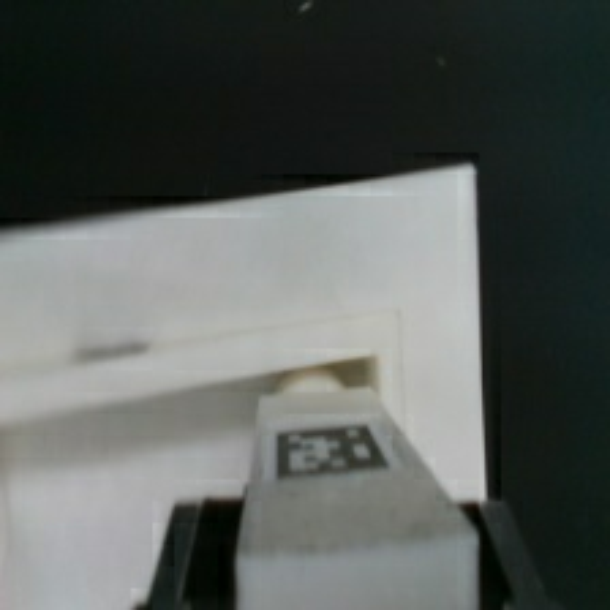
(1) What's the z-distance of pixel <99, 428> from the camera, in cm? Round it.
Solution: 15 cm.
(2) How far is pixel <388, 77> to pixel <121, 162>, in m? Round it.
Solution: 0.09 m.
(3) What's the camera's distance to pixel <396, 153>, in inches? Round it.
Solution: 6 in.
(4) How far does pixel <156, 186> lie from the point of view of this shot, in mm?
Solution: 148 mm.
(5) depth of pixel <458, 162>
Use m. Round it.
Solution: 0.14 m.
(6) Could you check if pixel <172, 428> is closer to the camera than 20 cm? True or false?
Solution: True.
